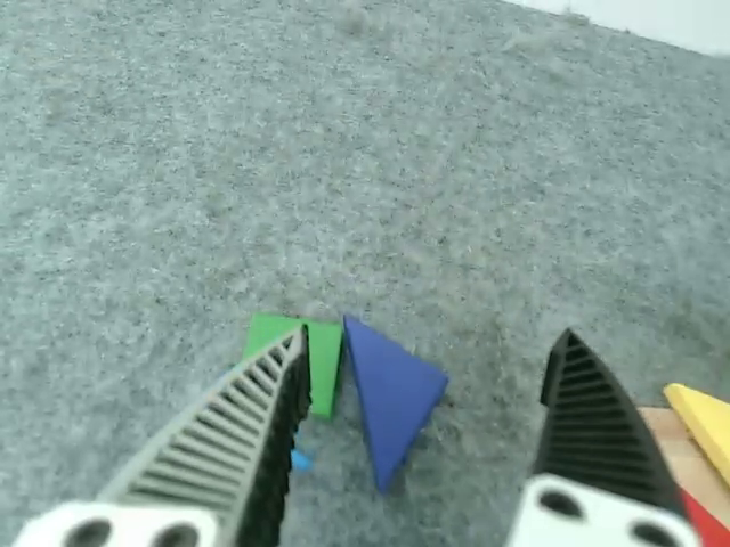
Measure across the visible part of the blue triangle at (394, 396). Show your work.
True size ≈ 3.3 cm
Edge pixels: (360, 404), (445, 386)
Apparent size = √((445 − 360)² + (404 − 386)²) = 87 px
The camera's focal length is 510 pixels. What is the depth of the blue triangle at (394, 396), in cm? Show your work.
Distance from the camera = focal length × true size ÷ apparent size = 510 × 3.3 ÷ 87 = 19.3 cm
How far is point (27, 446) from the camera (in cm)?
16.8
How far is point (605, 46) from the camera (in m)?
0.367
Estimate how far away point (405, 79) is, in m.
0.306
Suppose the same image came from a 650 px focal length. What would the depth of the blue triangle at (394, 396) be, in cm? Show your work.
Distance from the camera = focal length × true size ÷ apparent size = 650 × 3.3 ÷ 87 = 24.7 cm
